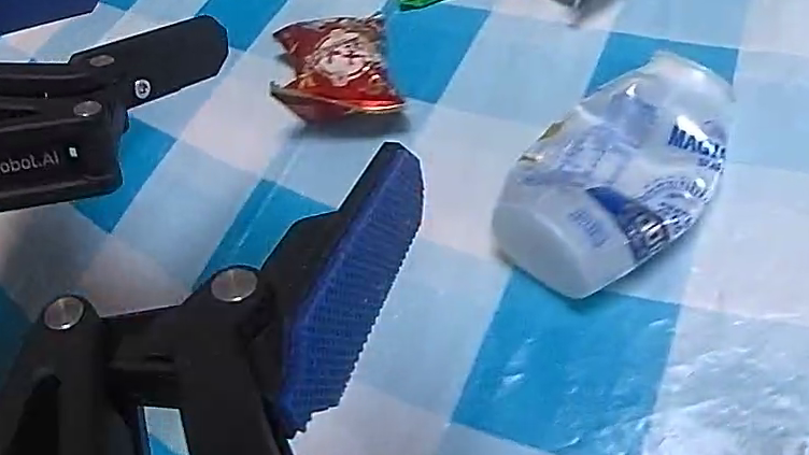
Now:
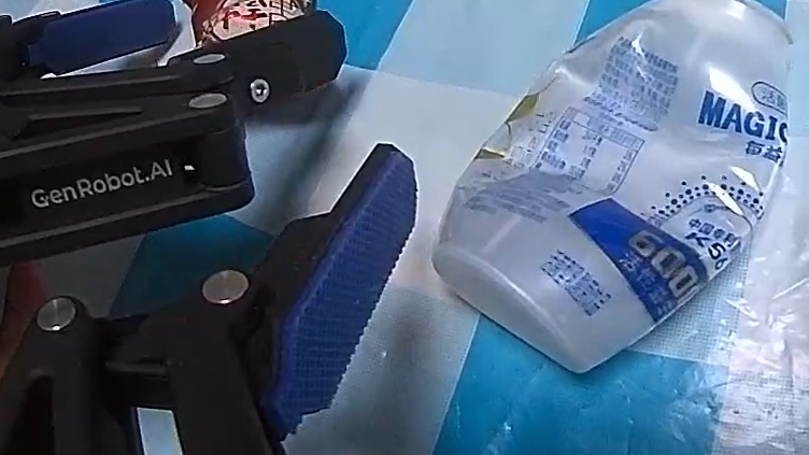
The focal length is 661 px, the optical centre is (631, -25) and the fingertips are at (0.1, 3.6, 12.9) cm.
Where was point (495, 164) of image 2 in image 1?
[533, 164]
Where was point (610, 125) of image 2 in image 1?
[610, 143]
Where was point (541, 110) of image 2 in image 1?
[564, 132]
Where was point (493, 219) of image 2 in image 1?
[537, 190]
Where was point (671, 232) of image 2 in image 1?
[648, 206]
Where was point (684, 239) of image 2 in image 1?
[656, 211]
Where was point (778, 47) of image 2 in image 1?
[725, 104]
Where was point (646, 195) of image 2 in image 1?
[632, 185]
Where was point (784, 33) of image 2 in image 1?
[730, 95]
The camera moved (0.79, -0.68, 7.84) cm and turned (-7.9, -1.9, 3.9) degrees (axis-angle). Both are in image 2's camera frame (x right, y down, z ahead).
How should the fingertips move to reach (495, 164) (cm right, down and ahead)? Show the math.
In image 1: (533, 164)
Lens distortion: small
Corrected for the turn = (533, 164) rotated by (7.9, 1.9, -3.9) degrees = (567, 73)
Disparity in y = 73 - 164 = -91 px
Pixels from centre = 73 - (-25) = 98 px
Depth = (focal length · move down - pixels from centre · move ahead) / disparity = (661 · (-0.68) - 98 · 7.84) / (-91) = (-449.48 - 768.32) / (-91) = -1217.8 / (-91) = 13.4 cm
Right of the camera ≈ -2.9 cm
Down from the camera ≈ 4.0 cm
From the fingertips = (right, down, depth) - fingertips = (-2.9, 4.0, 13.4) - (0.1, 3.6, 12.9) = (-3.0, 0.4, 0.5) cm
If I closed now, would that point be between the fingertips? maybe
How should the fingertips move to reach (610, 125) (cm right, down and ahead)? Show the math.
In image 1: (610, 143)
Lens distortion: small
Corrected for the turn = (610, 143) rotated by (7.9, 1.9, -3.9) degrees = (640, 49)
Disparity in y = 49 - 125 = -76 px
Pixels from centre = 49 - (-25) = 74 px
Depth = (focal length · move down - pixels from centre · move ahead) / disparity = (661 · (-0.68) - 74 · 7.84) / (-76) = (-449.48 - 580.16) / (-76) = -1029.64 / (-76) = 13.5 cm
Right of the camera = (x - centre x) · depth / focal length = (610 - 631) · 13.5 / 661 = -0.4 cm
Down from the camera = (y - centre y) · depth / focal length = (125 - (-25)) · 13.5 / 661 = 3.1 cm
From the fingertips = (right, down, depth) - fingertips = (-0.4, 3.1, 13.5) - (0.1, 3.6, 12.9) = (-0.5, -0.5, 0.6) cm
If I closed now, would that point be between the fingertips? maybe
